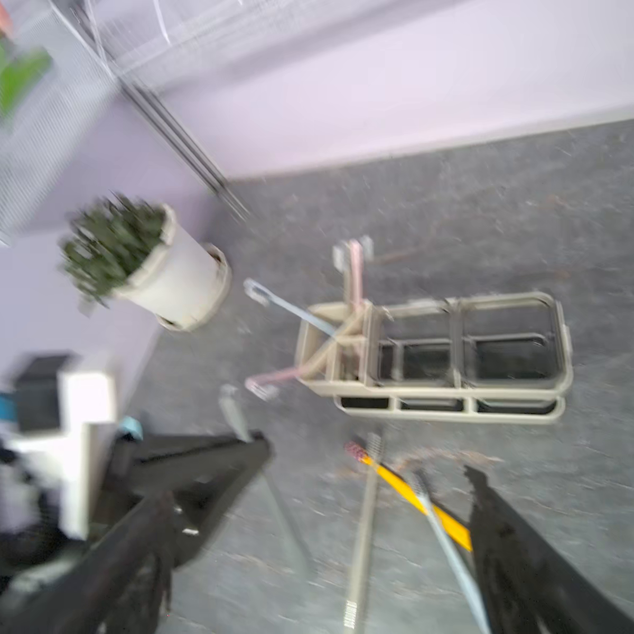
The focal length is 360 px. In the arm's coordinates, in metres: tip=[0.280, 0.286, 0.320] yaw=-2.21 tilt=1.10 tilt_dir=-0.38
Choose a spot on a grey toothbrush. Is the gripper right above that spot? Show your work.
Grey toothbrush: at (463, 575)
Spot straight below the gripper: (476, 544)
Error right in the image: about -0.015 m
Error up in the image: about -0.022 m
Image right, in the arm's axes = (cos(yaw), sin(yaw)) = (cos(-2.21), sin(-2.21)) = (-0.597, -0.803)
Image up, in the arm's axes = (-sin(yaw), cos(yaw)) = (0.803, -0.597)
Move = error right * image right + error up * image up = -0.015 * (-0.597, -0.803) + (-0.022) * (0.803, -0.597) = (-0.009, 0.025) m
New position = tip + move = (0.280, 0.286) + (-0.009, 0.025) = (0.271, 0.311) m
Distance to move = sqrt((-0.009)^2 + 0.025^2) = 0.027 m
Lined up (within 0.02 m)? 0.027 >= 0.02, so no
